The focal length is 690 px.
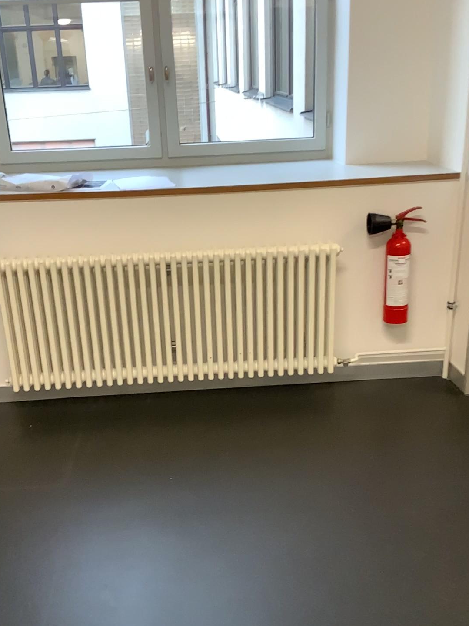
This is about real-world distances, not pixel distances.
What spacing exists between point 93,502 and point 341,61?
229 centimetres

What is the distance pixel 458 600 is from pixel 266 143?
2467 mm

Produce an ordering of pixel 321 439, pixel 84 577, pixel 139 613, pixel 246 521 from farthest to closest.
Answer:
1. pixel 321 439
2. pixel 246 521
3. pixel 84 577
4. pixel 139 613

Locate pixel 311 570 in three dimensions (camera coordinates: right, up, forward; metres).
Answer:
(0.24, -0.78, 2.09)

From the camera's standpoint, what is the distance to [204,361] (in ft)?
10.2

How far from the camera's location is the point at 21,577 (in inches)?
82.1

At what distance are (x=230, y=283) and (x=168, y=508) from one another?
105 cm

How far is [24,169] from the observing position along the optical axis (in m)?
3.59

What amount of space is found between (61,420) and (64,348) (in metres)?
0.32

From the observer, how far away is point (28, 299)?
9.72ft

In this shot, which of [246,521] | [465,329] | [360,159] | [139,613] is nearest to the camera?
[139,613]

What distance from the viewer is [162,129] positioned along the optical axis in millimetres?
3618

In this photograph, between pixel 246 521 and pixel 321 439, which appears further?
pixel 321 439

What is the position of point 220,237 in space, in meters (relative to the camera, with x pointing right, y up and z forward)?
(-0.06, 0.33, 3.07)

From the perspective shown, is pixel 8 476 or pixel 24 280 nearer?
pixel 8 476

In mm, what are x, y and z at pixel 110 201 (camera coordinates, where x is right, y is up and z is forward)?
(-539, 479, 2988)

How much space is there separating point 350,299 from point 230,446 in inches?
36.5

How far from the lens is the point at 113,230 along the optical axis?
3032 millimetres

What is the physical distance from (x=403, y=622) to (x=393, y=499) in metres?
0.59

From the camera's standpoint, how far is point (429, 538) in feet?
7.30

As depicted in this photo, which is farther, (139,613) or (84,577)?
(84,577)

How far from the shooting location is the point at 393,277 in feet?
10.5

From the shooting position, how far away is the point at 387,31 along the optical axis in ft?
10.9
